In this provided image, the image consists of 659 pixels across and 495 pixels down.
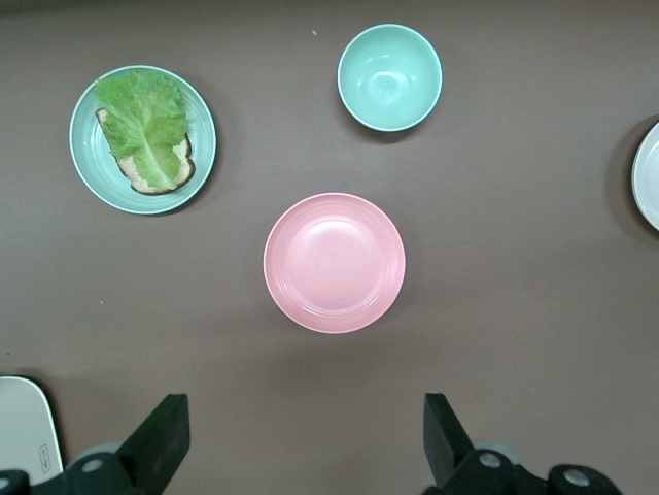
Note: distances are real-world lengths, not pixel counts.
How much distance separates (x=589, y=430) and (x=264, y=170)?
0.626 meters

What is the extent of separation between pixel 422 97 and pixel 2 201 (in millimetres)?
614

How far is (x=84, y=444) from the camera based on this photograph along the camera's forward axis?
0.601 metres

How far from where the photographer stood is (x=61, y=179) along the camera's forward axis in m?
0.569

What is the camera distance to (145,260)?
22.82 inches

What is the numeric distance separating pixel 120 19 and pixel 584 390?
863 mm

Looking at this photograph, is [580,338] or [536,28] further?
[580,338]

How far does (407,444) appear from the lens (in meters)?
0.603

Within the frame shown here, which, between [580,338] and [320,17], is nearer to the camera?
[320,17]

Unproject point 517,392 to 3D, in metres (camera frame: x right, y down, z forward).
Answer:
(0.279, 0.212, 0.598)

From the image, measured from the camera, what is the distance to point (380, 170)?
57.2 cm

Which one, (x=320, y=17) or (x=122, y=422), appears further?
(x=122, y=422)

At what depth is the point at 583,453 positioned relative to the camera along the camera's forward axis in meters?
0.606

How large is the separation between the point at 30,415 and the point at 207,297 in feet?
1.019

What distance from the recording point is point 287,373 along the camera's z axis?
59.4cm

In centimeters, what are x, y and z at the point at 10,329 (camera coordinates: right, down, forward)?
(-47.6, 11.5, 58.5)

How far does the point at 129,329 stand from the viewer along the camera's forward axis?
58.7 centimetres

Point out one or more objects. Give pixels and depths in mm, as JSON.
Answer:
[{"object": "pink plate", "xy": [335, 262], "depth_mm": 578}]
